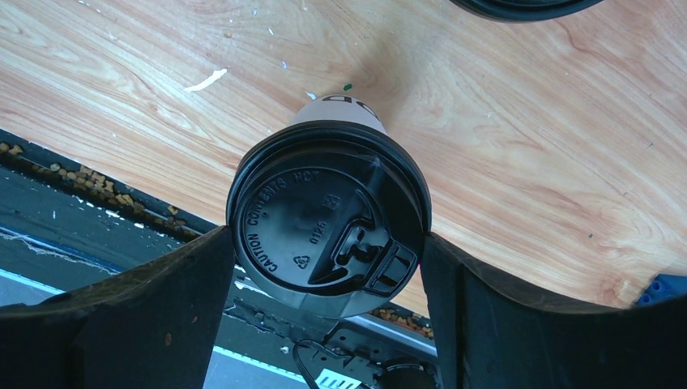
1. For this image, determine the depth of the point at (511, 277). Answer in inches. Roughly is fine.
Approx. 4 in
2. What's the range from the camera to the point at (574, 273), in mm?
Approx. 308 mm
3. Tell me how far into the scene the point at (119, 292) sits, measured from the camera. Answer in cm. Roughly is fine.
Approx. 8 cm
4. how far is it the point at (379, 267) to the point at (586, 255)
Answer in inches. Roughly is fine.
Approx. 10 in
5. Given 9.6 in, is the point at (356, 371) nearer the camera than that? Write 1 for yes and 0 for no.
0
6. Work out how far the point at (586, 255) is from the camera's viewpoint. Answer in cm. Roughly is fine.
Approx. 30 cm
